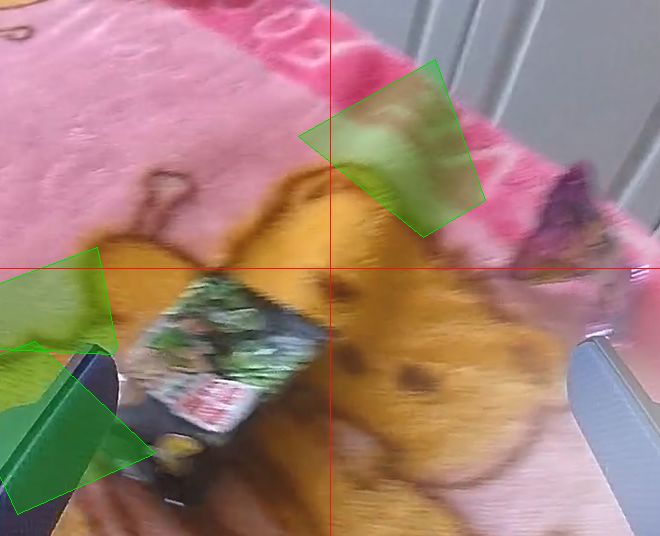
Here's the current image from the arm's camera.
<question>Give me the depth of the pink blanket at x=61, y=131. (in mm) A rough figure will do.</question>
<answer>245</answer>
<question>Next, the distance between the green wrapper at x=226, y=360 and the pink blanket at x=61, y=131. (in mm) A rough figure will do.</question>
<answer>150</answer>
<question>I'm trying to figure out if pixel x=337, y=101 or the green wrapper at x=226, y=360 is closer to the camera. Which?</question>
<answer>green wrapper at x=226, y=360</answer>
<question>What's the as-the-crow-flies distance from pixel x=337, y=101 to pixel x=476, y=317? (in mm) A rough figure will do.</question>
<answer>135</answer>
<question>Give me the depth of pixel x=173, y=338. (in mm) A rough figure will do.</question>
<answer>179</answer>
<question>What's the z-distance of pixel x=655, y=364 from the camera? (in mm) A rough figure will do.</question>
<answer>215</answer>
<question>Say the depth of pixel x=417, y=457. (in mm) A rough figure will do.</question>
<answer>178</answer>
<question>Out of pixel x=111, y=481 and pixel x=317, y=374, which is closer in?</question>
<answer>pixel x=111, y=481</answer>
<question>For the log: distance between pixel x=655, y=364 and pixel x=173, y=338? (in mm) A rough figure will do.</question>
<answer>196</answer>
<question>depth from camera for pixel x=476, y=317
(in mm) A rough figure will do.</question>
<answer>218</answer>
